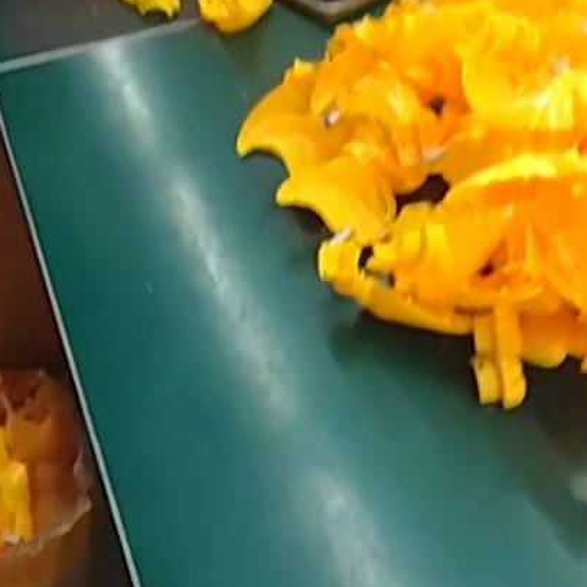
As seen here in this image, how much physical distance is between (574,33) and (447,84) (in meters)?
0.071

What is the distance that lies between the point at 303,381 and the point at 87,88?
287 mm

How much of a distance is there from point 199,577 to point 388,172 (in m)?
0.284

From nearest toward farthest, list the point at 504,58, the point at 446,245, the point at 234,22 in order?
1. the point at 446,245
2. the point at 504,58
3. the point at 234,22

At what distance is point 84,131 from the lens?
2.102 ft

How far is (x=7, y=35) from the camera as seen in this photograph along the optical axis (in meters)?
0.821

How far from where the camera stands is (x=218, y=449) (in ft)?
1.796

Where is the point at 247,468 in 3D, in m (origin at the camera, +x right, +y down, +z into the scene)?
(-0.029, 0.109, 0.563)

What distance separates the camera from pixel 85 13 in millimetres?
832

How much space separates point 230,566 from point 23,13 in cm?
53.6

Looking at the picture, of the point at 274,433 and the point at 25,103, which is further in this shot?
the point at 25,103

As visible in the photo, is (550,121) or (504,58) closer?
(550,121)

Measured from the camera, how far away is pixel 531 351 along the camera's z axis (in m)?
0.400

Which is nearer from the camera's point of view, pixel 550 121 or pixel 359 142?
pixel 550 121

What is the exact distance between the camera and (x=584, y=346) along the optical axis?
39.6 centimetres

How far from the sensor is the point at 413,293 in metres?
0.413

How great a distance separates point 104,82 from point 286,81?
0.167 m

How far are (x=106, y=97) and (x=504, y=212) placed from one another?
0.351 meters

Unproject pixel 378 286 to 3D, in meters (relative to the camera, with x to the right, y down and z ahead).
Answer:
(0.041, -0.004, 0.427)

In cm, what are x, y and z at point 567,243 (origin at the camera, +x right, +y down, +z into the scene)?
(12.0, -2.2, 39.0)

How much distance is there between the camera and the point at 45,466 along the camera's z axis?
2.297ft

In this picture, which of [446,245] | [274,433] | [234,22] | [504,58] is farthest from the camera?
[234,22]

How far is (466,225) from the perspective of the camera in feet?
1.305
